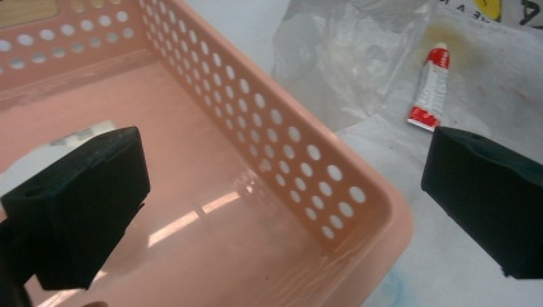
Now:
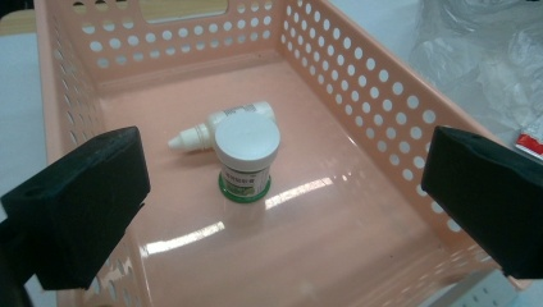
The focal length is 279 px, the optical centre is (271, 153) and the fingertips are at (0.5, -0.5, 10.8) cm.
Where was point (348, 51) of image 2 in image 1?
[197, 47]
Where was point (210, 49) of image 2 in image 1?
[56, 60]
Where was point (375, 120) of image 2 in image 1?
[240, 123]
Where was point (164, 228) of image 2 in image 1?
out of view
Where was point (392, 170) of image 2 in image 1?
[268, 176]
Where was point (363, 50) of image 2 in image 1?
[207, 44]
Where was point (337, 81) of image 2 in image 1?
[200, 81]
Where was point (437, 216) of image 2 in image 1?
[314, 223]
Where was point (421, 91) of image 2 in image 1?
[263, 88]
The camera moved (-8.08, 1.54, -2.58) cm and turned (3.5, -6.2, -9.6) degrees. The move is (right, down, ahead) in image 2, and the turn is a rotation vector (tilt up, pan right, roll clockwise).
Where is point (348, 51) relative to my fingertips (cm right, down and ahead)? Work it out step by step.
In image 1: (197, 47)
Lens distortion: small
Without the rotation = (197, 47) rotated by (-3.5, 6.2, 9.6) degrees = (246, 60)
Disparity in x = 246 - 348 = -102 px
Pixels from centre = 246 - 271 = -25 px
Depth = (focal length * move right - pixels from centre * move ahead) / disparity = (279 * (-8.08) - (-25) * (-2.58)) / (-102) = (-2254.32 - 64.5) / (-102) = -2318.82 / (-102) = 22.7 cm
Right of the camera = (x - centre x) * depth / focal length = (348 - 271) * 22.7 / 279 = 6.3 cm
Down from the camera = (y - centre y) * depth / focal length = (51 - 153) * 22.7 / 279 = -8.3 cm
Offset = (right, down, depth) - fingertips = (6.3, -8.3, 22.7) - (0.5, -0.5, 10.8) = (5.8, -7.8, 11.9) cm
Between the fingers? no
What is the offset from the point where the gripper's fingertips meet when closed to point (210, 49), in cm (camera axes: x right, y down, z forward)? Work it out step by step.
In image 1: (56, 60)
Lens distortion: small
Without the rotation = (56, 60) rotated by (-3.5, 6.2, 9.6) degrees = (119, 55)
Disparity in x = 119 - 210 = -91 px
Pixels from centre = 119 - 271 = -152 px
Depth = (focal length * move right - pixels from centre * move ahead) / disparity = (279 * (-8.08) - (-152) * (-2.58)) / (-91) = (-2254.32 - 392.16) / (-91) = -2646.48 / (-91) = 29.1 cm
Right of the camera ≈ -6.4 cm
Down from the camera ≈ -11.0 cm
Offset = (right, down, depth) - fingertips = (-6.4, -11.0, 29.1) - (0.5, -0.5, 10.8) = (-6.9, -10.5, 18.3) cm
Between the fingers? no
